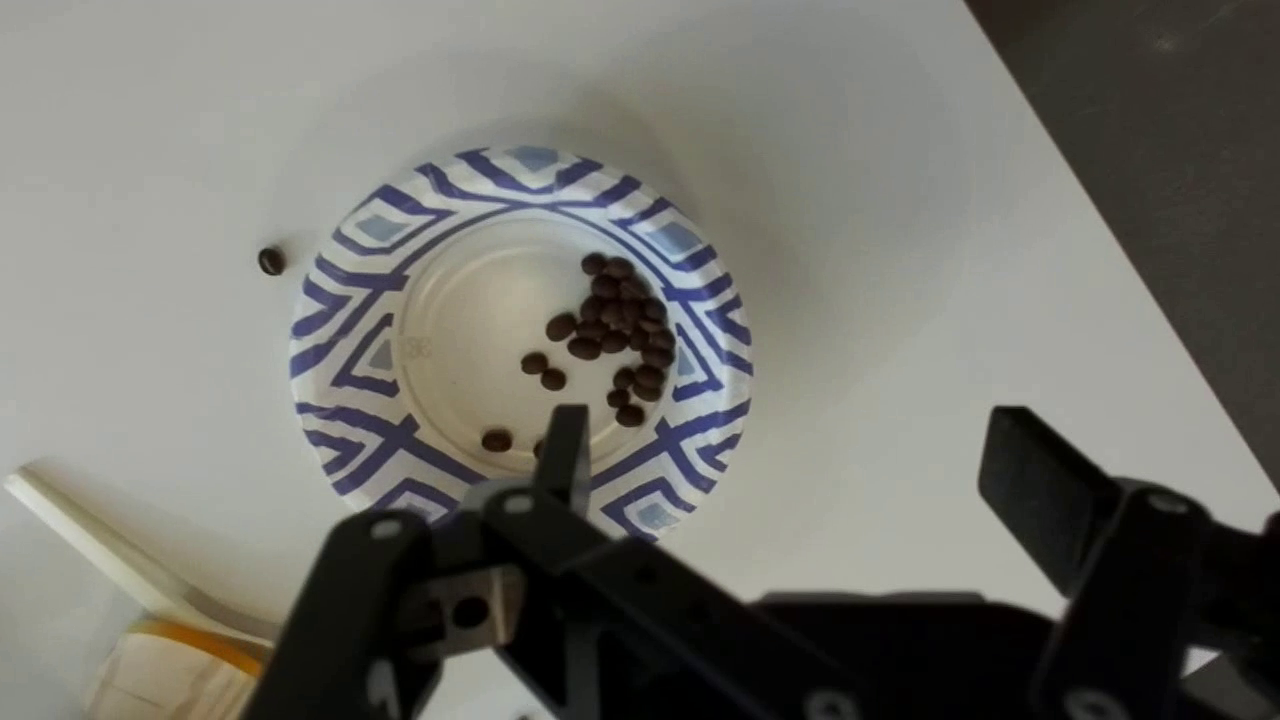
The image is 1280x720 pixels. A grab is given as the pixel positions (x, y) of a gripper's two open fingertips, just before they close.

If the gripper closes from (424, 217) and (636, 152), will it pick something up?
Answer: No

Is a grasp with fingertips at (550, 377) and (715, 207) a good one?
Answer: Yes

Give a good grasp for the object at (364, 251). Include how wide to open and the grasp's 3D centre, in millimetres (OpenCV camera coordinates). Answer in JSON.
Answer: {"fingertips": [[523, 327], [757, 371]], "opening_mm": 90, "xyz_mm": [-1, -5, 274]}

